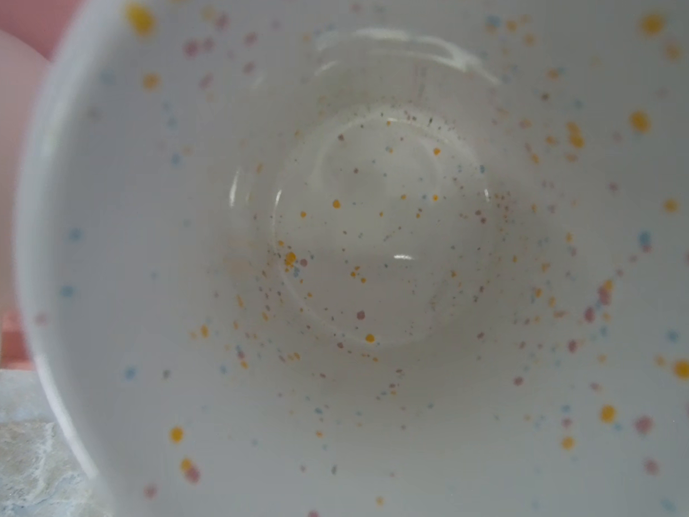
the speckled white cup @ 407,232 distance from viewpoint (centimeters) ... 11.9
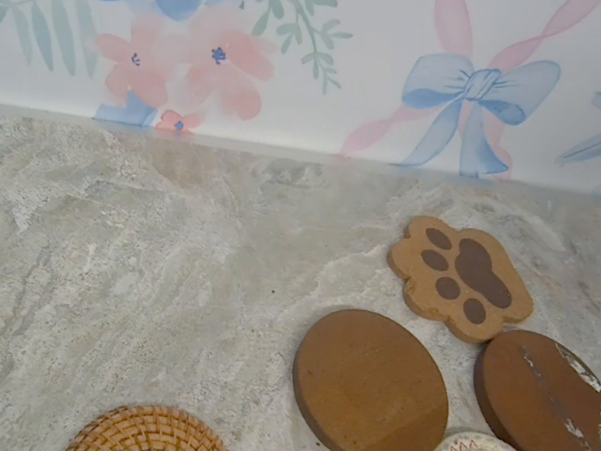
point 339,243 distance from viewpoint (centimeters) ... 44.4
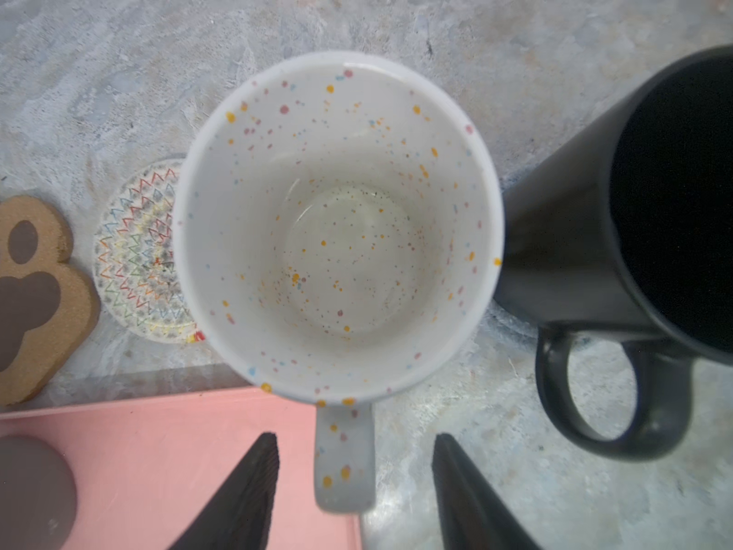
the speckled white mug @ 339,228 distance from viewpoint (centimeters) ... 17.2
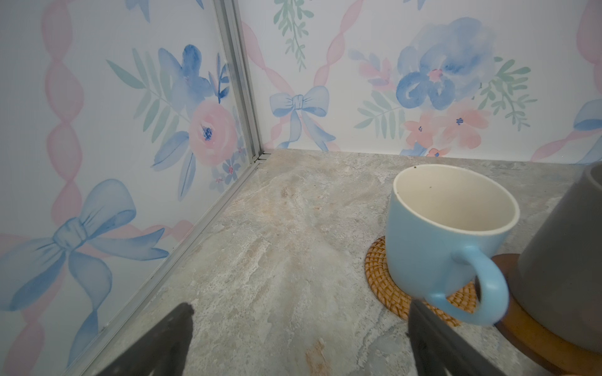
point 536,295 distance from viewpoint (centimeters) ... 17.7
